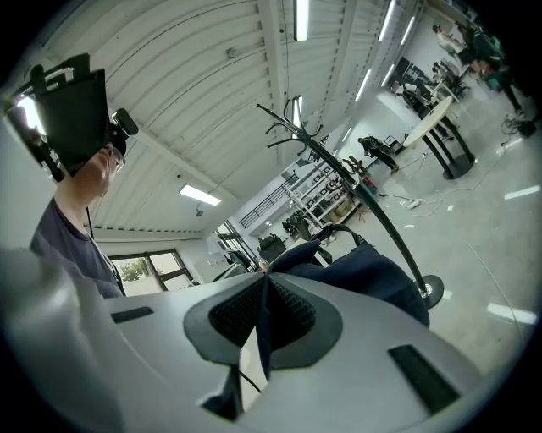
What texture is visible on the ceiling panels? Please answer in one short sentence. The ceiling panels have a ribbed texture of parallel ridges.
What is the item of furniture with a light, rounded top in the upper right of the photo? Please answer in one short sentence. It is a table.
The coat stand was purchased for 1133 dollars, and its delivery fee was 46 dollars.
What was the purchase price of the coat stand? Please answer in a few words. 1133 dollars
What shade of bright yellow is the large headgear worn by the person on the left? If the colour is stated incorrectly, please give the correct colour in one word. Black
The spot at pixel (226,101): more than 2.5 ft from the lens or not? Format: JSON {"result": true}
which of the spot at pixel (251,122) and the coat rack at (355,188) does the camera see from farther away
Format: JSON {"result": "spot at pixel (251,122)"}
